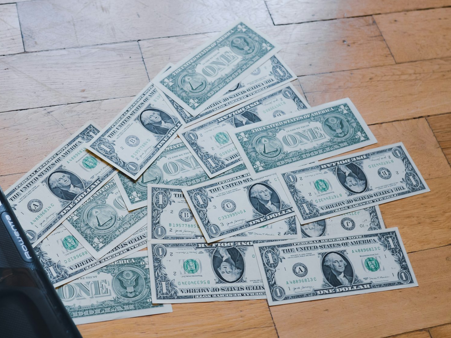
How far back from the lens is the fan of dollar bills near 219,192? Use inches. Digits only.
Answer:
32.6
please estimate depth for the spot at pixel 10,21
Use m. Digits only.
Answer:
0.905
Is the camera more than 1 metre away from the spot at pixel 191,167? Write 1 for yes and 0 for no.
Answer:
0
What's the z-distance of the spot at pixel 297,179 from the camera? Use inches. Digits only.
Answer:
33.2
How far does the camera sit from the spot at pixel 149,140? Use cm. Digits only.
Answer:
85.0
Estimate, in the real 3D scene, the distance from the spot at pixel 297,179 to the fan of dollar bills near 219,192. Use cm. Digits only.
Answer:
9.2
